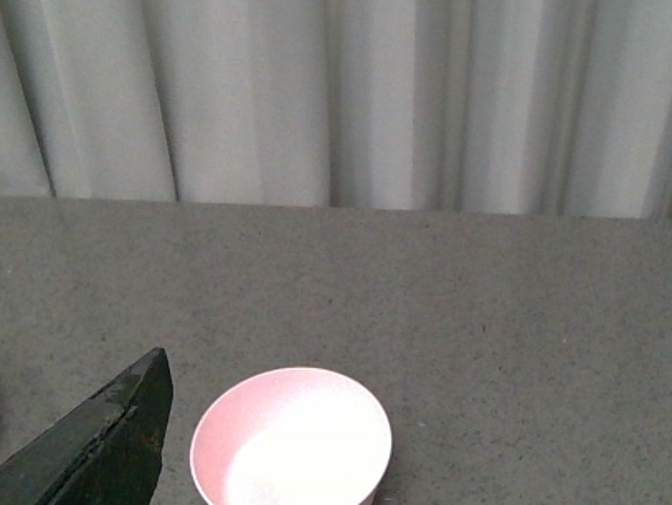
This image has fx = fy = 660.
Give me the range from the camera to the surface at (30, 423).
Roughly 48.5cm.
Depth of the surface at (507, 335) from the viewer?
53.7cm or so.
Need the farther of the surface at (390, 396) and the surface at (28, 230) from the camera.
It would be the surface at (28, 230).
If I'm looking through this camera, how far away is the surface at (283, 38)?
Depth: 62.2cm.
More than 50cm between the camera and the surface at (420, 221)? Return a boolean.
true
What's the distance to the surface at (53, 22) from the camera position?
The camera is 62.0cm from the surface at (53, 22).
